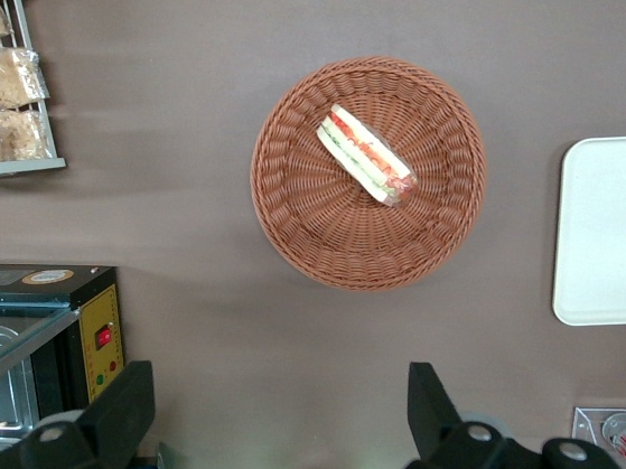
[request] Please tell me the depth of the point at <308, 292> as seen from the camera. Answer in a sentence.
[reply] The camera is separated from the point at <308, 292> by 639 mm.
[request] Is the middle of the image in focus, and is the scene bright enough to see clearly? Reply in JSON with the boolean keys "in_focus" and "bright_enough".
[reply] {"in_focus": true, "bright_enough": true}
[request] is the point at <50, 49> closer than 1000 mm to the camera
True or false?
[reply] true
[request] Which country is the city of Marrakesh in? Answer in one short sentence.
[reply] Marrakesh is in Morocco.
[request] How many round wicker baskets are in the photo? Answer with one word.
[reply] One
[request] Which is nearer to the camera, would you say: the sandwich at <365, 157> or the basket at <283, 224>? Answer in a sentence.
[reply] Between the sandwich at <365, 157> and the basket at <283, 224>, the one more in the foreground is the sandwich.
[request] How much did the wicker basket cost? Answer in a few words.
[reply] Can't tell from the photo.
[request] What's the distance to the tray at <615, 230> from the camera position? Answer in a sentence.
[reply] The estimated depth of the tray at <615, 230> from the camera is 593 mm.
